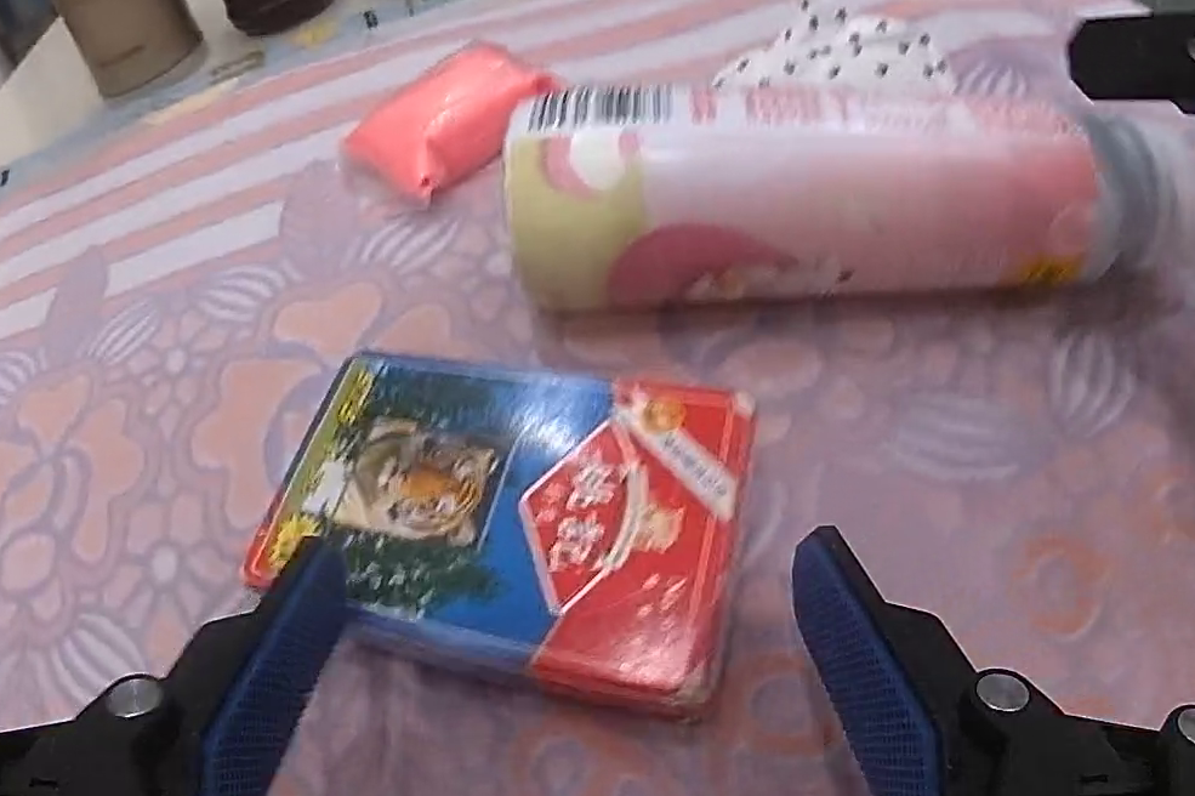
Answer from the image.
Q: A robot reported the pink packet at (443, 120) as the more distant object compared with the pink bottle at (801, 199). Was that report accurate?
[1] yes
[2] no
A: 1
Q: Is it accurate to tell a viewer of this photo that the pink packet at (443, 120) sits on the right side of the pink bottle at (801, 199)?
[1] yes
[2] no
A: 2
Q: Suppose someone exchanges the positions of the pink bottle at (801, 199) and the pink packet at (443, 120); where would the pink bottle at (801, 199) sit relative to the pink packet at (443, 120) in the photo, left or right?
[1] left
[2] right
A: 1
